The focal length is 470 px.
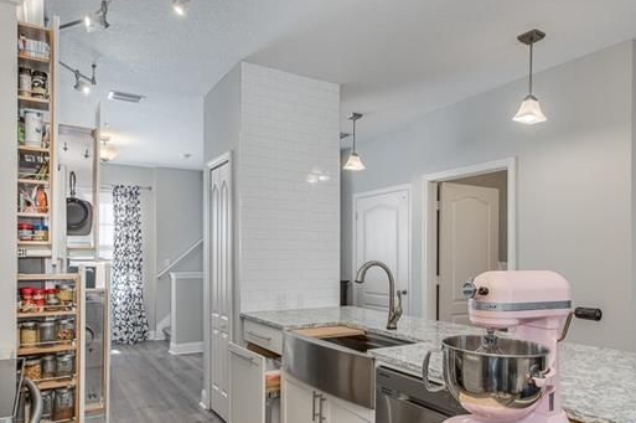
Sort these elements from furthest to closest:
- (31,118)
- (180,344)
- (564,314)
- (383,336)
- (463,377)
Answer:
(180,344) > (383,336) > (31,118) > (564,314) > (463,377)

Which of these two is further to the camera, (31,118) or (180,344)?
(180,344)

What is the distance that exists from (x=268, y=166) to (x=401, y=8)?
54.6 inches

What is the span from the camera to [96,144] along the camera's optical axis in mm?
2826

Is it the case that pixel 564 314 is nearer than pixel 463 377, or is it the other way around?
pixel 463 377

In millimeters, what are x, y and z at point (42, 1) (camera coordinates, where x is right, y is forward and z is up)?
(-1335, 2302, 1004)

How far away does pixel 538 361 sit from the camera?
3.46ft

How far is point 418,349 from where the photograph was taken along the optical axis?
1991 millimetres

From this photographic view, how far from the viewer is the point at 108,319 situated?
96.2 inches

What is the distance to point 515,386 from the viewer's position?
1.04 meters

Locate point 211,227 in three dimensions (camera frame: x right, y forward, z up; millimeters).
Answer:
(-910, 3921, -145)

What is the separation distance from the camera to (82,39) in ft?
9.90

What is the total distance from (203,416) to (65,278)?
1.96 m

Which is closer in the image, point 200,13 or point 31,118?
point 31,118

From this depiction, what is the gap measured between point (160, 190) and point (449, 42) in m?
5.33

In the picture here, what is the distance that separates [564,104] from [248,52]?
2.25 m

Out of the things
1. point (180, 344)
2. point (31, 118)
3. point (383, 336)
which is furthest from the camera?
point (180, 344)

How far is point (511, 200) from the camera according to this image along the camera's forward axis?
379 cm

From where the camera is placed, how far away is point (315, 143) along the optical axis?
378 cm

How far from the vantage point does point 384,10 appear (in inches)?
109

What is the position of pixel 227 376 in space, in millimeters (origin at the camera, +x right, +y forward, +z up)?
(-688, 3401, -1248)

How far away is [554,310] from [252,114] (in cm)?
268

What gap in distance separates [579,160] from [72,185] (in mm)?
3418
